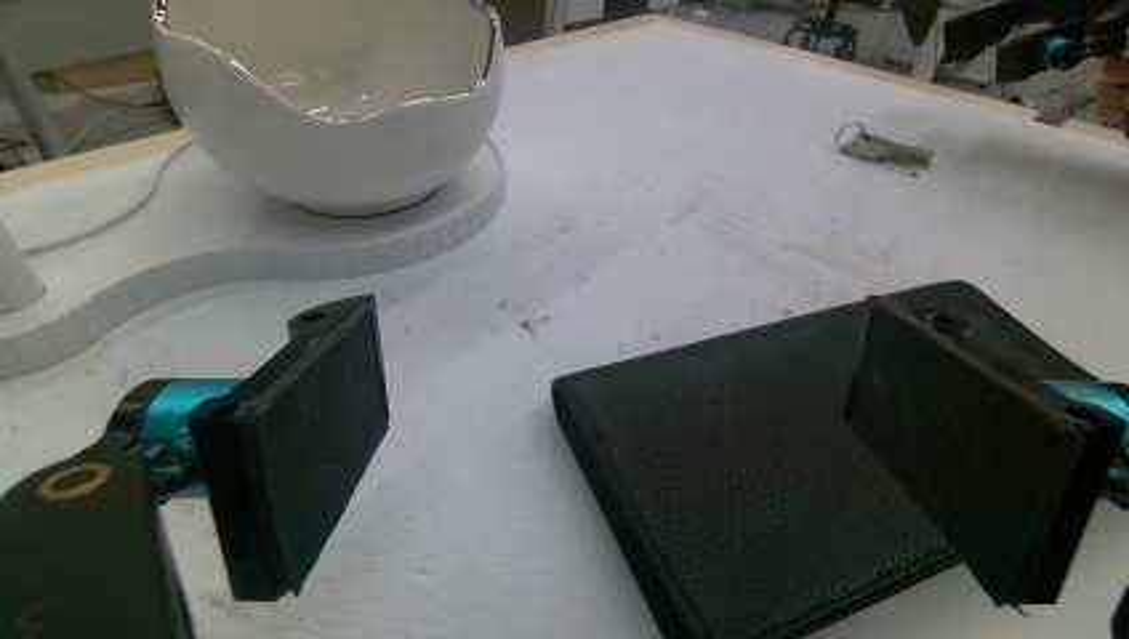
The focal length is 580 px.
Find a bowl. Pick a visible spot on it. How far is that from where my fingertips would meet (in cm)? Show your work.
Where the fingertips would meet: pixel (614, 358), depth ~ 11.4 cm
Bowl: pixel (334, 94), depth ~ 29.7 cm
Ahead = object depth - fingertip depth = 29.7 - 11.4 = 18.3 cm
Right of the fingertips ~ -12.9 cm
Down from the fingertips ~ -12.4 cm
Straight-line distance = sqrt(ahead**2 + right**2 + down**2) = sqrt(18.3**2 + (-12.9)**2 + (-12.4)**2) = 25.6 cm
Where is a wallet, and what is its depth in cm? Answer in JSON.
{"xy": [773, 531], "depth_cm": 15.4}
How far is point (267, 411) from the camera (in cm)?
6.8
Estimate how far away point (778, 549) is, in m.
0.150
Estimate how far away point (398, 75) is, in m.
0.300
